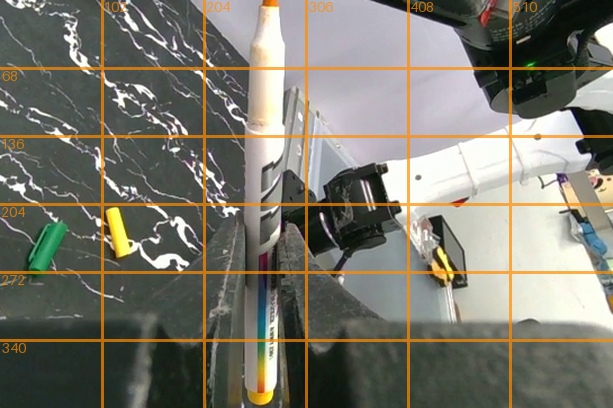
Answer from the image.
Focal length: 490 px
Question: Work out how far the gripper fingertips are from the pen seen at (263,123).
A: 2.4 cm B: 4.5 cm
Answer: B: 4.5 cm

